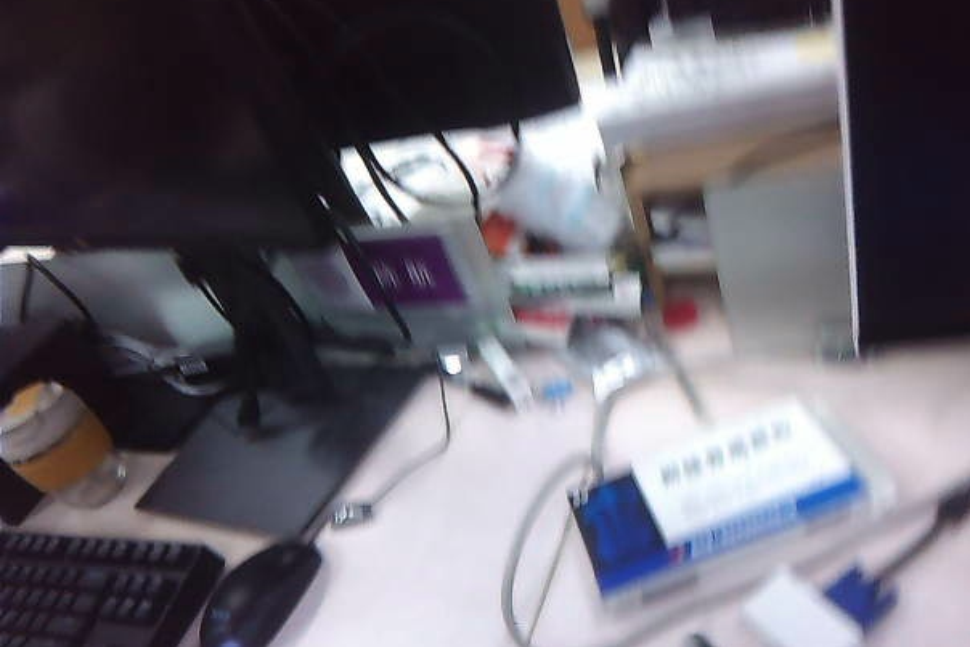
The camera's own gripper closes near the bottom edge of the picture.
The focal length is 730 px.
how far forward along the approach axis is the blue-white box near (723,493) relative to the finger tips
[A] 196 mm
[B] 331 mm
=> [B] 331 mm
Is the small white adapter near (800,622) leftward or rightward of the gripper?
[A] right
[B] left
=> [A] right
Left or right: which way must the jaws travel to line up with the blue-white box near (723,493)?
[A] left
[B] right
=> [B] right
